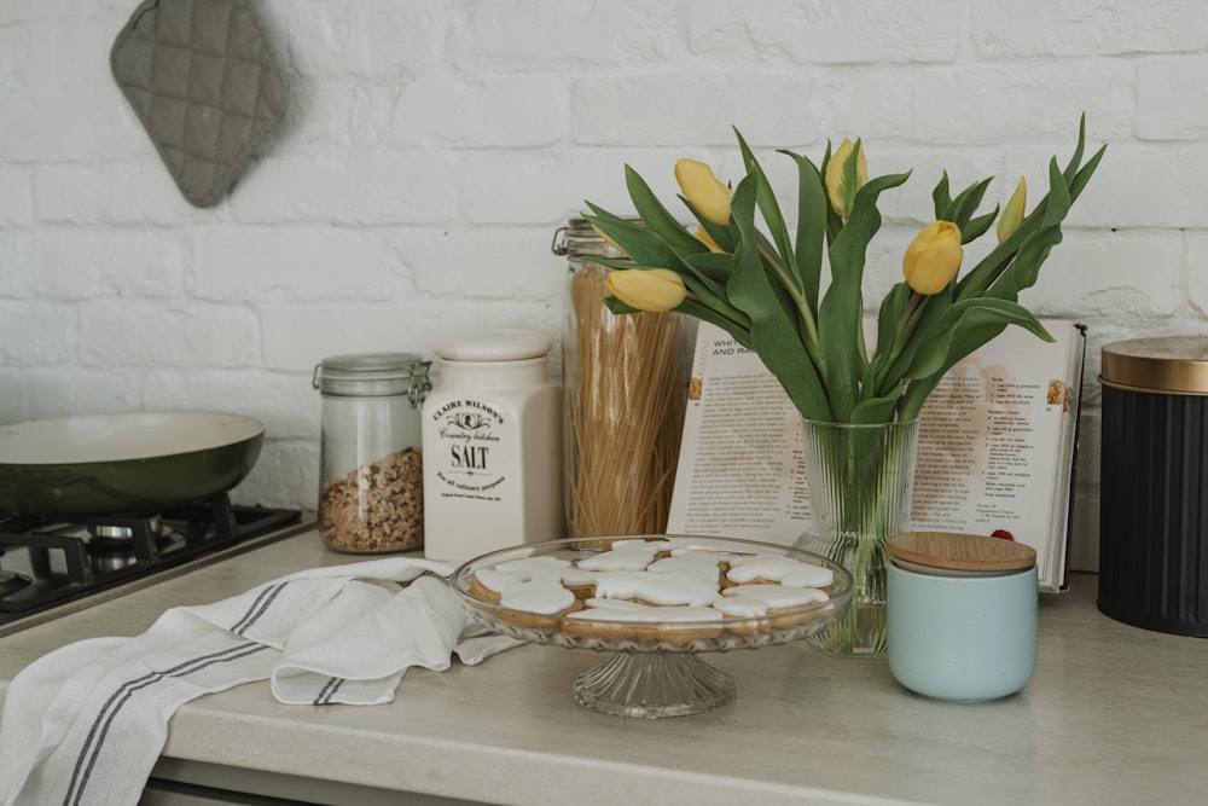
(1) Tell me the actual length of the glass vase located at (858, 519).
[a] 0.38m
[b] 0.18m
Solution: [b] 0.18m
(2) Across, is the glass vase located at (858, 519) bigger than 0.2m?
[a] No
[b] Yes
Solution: [a] No
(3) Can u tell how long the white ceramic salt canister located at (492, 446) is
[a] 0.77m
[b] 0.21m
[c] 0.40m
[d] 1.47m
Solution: [b] 0.21m
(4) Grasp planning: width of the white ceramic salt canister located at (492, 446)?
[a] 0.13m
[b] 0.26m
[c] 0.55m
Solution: [a] 0.13m
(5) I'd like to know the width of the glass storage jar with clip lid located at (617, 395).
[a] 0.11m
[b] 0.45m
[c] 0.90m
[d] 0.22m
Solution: [a] 0.11m
